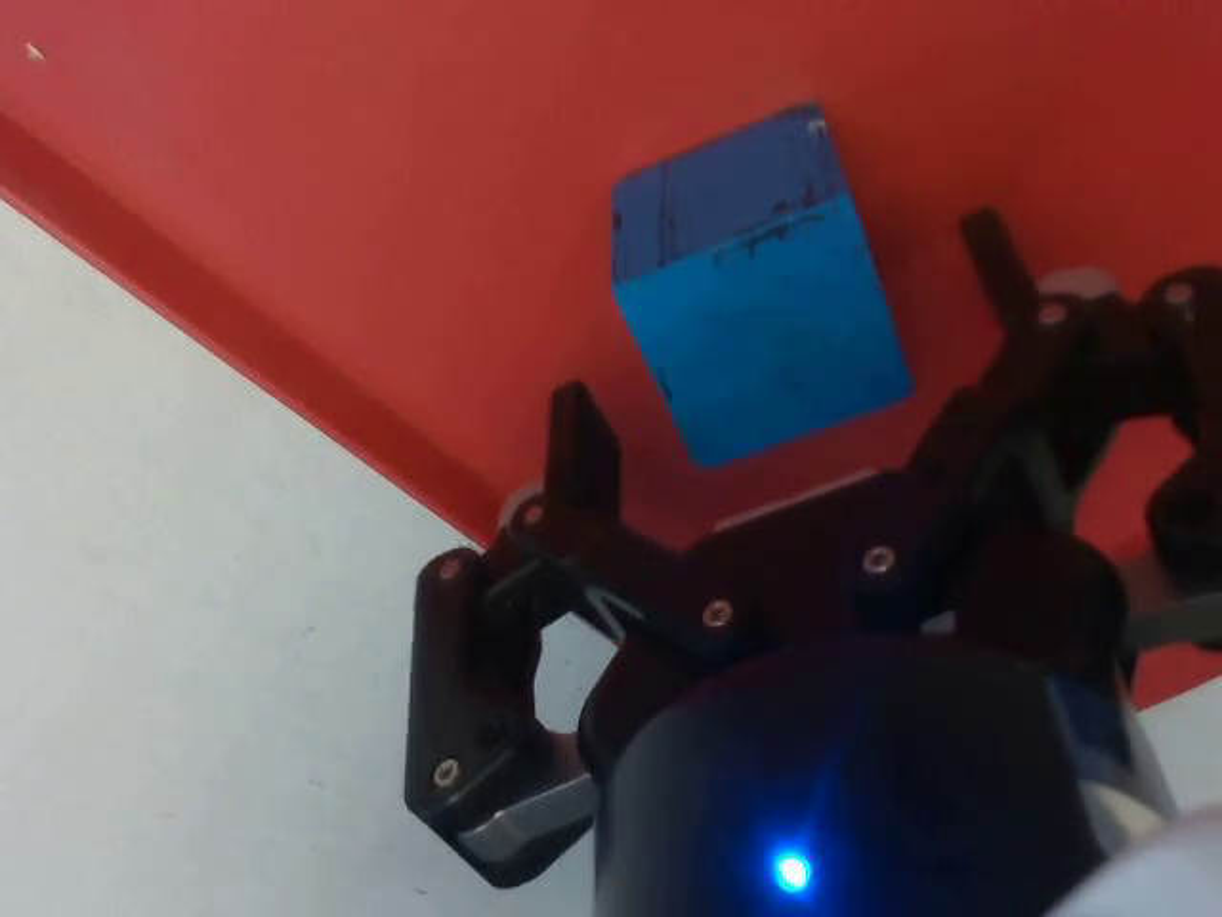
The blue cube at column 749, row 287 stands 5.3 cm high.
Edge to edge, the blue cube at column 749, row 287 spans 4.8 cm.
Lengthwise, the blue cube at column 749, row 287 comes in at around 6.8 cm.
